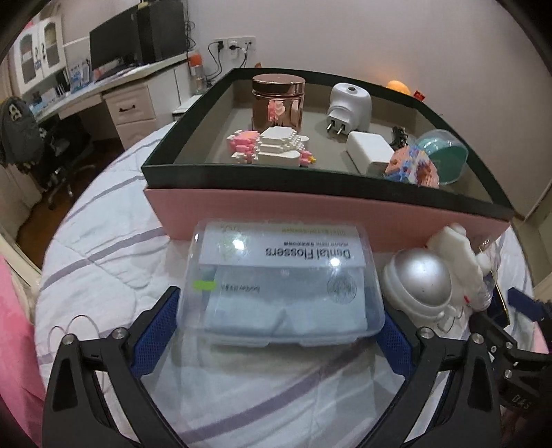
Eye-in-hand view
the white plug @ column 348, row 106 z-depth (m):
0.189
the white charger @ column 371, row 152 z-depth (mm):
159
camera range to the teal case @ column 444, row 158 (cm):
15.0
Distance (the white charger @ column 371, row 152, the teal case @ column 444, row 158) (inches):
3.4
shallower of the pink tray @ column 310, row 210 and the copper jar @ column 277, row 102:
pink tray
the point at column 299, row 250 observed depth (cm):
9.5
